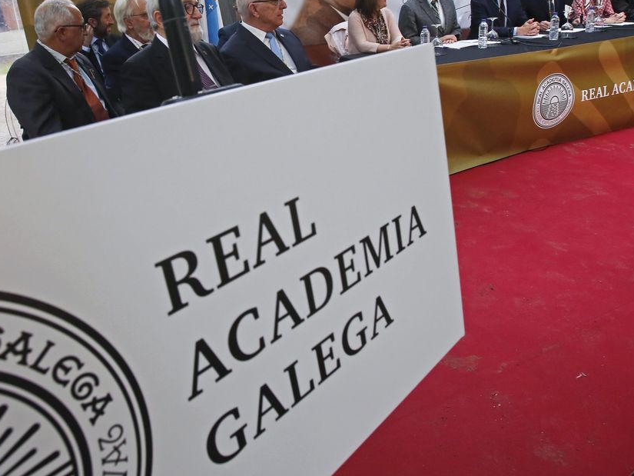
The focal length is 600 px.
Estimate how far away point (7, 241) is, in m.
1.037
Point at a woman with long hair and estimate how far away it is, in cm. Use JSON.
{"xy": [373, 21], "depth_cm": 441.4}
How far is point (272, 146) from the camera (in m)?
1.212
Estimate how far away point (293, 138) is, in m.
1.236
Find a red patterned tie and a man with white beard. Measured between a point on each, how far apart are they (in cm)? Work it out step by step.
Red patterned tie: pixel (87, 93), depth ≈ 318.5 cm
Man with white beard: pixel (157, 58), depth ≈ 310.9 cm
Difference across the image ≈ 42.9 cm
Depth difference = 318.5 - 310.9 = 7.6 cm
Total distance = sqrt(difference across the image^2 + depth difference^2) = sqrt(42.9^2 + 7.6^2) = 43.6 cm
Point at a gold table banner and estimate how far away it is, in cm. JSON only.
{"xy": [597, 87], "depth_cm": 449.7}
